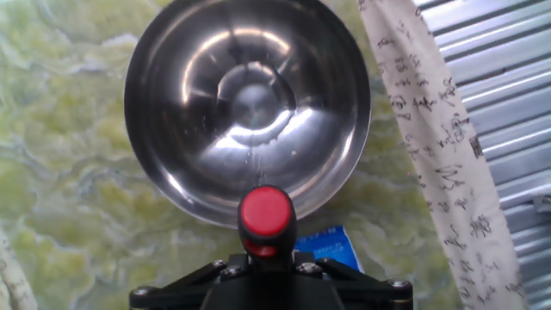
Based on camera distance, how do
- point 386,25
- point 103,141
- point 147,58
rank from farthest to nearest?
1. point 103,141
2. point 386,25
3. point 147,58

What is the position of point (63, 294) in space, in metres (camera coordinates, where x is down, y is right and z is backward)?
(0.218, -0.329, -0.598)

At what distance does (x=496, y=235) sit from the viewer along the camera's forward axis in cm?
58.5

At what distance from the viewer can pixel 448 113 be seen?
1.827ft

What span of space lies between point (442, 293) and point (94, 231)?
537mm

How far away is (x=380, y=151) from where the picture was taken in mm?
571

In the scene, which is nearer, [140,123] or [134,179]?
[140,123]

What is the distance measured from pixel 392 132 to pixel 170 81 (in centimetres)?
31.8

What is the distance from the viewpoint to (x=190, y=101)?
0.476 m

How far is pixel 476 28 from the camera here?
55.3 centimetres

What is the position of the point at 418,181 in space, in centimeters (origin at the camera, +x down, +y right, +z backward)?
(4.4, 20.8, -57.6)

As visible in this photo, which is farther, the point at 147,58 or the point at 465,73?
the point at 465,73

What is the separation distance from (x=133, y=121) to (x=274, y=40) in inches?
7.69

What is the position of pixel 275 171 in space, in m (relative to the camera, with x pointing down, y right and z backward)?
(0.028, -0.004, -0.540)

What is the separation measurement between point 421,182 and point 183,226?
0.361 metres

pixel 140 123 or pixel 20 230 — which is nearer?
pixel 140 123

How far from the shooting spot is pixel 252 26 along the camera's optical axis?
18.38 inches

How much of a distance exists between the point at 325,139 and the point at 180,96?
0.191 m

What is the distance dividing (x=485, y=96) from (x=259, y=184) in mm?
349

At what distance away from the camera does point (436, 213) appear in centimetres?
58.1

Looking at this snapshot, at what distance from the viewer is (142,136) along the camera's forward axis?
1.479ft

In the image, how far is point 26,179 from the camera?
0.581 m

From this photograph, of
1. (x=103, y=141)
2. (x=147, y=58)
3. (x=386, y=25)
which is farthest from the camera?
(x=103, y=141)
